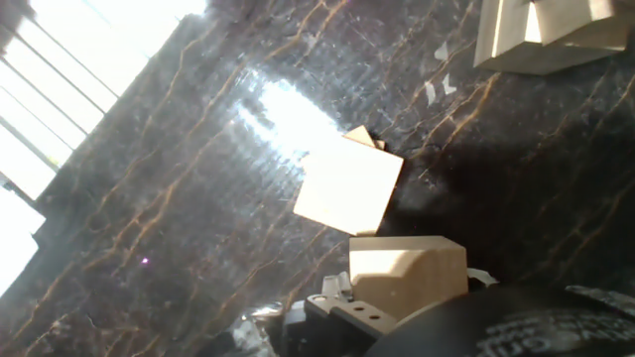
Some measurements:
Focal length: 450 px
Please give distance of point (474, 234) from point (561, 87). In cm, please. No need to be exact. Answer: 14
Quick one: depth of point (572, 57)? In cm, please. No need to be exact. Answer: 30
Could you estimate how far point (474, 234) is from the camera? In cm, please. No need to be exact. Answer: 40
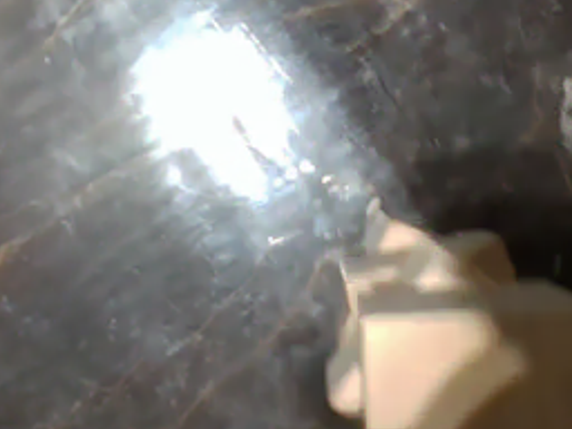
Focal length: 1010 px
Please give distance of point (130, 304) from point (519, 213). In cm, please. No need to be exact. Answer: 16
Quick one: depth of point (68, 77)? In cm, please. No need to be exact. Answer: 40
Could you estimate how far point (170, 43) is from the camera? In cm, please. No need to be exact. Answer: 40
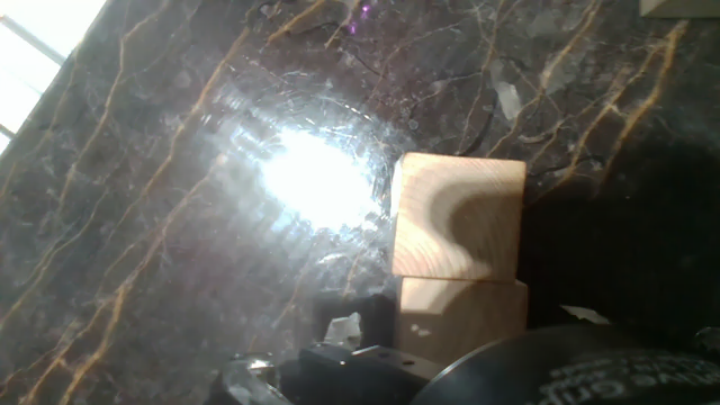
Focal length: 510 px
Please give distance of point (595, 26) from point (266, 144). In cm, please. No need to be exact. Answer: 17
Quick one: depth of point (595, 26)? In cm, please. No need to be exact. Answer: 24
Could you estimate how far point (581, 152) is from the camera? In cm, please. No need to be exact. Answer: 25
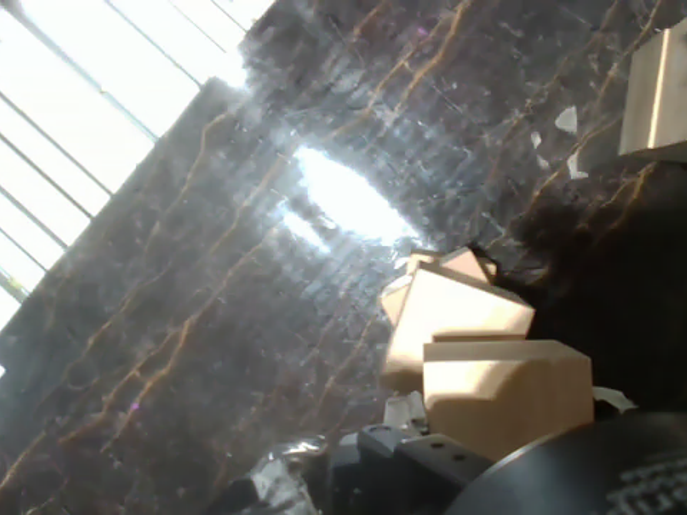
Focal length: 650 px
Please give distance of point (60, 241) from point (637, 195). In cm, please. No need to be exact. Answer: 36
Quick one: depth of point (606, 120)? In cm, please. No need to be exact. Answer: 38
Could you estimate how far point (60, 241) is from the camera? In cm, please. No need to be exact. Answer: 43
